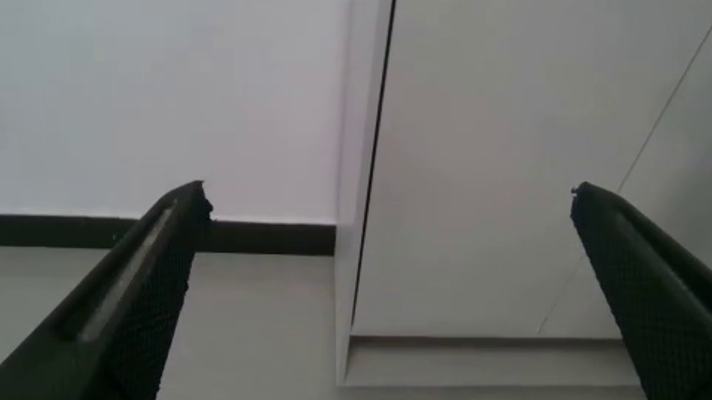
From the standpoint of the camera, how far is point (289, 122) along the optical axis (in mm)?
714

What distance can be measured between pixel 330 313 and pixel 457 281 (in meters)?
0.294

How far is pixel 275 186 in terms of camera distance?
78.0 cm

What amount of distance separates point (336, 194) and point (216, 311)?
26.8cm

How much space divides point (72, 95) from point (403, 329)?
55.2 cm

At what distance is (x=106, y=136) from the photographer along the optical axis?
71.1 cm

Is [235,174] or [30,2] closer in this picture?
[30,2]

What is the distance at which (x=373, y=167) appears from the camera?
1.442ft

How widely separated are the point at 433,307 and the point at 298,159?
0.317 meters

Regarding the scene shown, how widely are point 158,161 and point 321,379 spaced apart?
41.1 centimetres

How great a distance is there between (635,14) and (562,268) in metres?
0.280

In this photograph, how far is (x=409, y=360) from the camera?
71.7cm

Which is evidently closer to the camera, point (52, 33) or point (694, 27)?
point (694, 27)

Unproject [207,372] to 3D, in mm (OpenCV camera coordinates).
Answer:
(-216, 249, 690)

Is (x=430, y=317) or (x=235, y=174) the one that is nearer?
(x=430, y=317)

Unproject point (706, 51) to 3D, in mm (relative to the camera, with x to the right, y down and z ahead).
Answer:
(279, -118, 388)

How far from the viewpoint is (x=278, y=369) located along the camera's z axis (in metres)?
0.704

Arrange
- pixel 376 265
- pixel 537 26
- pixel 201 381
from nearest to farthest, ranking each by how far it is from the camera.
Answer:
pixel 537 26 → pixel 376 265 → pixel 201 381

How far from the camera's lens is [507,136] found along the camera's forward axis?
428mm

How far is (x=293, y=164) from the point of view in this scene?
0.757 meters

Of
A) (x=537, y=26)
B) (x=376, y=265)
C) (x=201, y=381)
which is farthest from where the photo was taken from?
(x=201, y=381)

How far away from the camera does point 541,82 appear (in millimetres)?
398

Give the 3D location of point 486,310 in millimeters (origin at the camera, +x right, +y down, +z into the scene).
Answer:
(158, 134, 587)
